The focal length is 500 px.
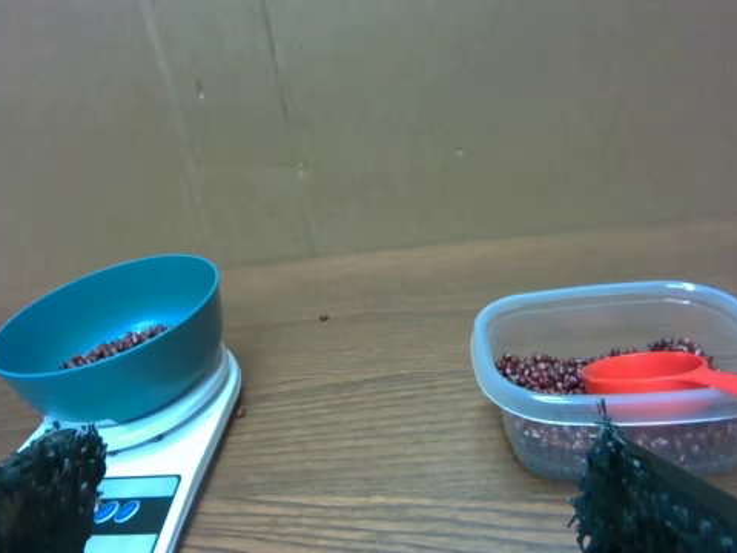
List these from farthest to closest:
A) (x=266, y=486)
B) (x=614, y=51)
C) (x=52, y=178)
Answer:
1. (x=52, y=178)
2. (x=614, y=51)
3. (x=266, y=486)

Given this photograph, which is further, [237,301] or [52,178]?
[52,178]

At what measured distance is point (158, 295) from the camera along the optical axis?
0.44 metres

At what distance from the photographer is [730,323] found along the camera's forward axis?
30.2cm

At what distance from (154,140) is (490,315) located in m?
0.49

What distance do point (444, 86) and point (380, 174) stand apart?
0.12m

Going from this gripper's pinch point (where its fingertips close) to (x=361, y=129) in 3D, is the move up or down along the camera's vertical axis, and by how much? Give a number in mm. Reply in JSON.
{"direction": "up", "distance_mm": 205}

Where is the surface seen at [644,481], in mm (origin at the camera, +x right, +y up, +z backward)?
(44, -32, -80)

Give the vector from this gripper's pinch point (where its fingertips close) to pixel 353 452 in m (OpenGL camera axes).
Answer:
(-0.006, -0.085, -0.244)

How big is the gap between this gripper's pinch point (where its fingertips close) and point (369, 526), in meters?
0.22

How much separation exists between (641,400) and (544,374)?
0.09 meters

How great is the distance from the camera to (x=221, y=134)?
59.8 centimetres

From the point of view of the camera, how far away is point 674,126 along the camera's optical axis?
54.4 cm

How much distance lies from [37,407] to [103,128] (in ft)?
1.36

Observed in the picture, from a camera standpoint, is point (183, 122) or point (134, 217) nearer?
point (183, 122)

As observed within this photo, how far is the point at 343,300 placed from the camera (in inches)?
21.07

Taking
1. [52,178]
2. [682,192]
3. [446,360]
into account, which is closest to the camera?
[446,360]

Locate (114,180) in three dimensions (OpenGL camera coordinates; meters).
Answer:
(-0.335, 0.126, -0.639)

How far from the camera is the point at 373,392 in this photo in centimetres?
39.2

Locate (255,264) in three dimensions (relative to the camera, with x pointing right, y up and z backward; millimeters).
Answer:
(-152, 15, -663)

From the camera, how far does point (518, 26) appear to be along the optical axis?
0.52 metres

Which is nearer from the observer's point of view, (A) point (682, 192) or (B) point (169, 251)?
(A) point (682, 192)

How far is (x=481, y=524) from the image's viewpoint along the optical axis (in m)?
0.28

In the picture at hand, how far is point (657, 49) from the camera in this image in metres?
0.52

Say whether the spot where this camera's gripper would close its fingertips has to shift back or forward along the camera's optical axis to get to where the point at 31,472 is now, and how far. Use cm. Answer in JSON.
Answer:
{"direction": "back", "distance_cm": 2.3}

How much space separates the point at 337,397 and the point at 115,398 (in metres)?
0.16

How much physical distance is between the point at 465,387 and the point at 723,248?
12.94 inches
